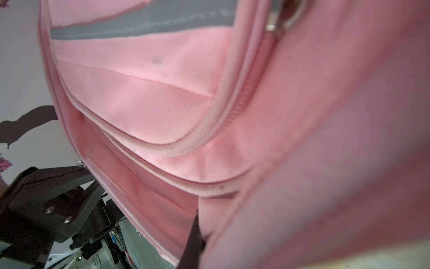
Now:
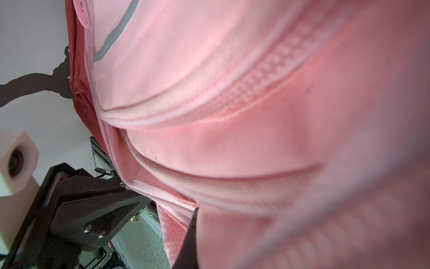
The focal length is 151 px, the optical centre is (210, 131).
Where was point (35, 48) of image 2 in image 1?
[38, 84]
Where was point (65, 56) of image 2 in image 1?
hidden
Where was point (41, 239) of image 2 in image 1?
moved
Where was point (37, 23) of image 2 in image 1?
[38, 61]
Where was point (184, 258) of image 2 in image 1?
on the gripper
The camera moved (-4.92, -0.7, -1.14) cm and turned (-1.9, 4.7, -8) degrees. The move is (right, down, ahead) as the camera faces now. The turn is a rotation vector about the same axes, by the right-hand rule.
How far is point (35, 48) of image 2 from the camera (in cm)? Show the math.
In image 1: (38, 84)
Lens distortion: small, but non-square pixels can throw off triangulation
Estimated depth ≈ 46.4 cm
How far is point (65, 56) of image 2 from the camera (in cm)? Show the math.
In image 1: hidden, so can't triangulate
Estimated depth ≈ 51.9 cm
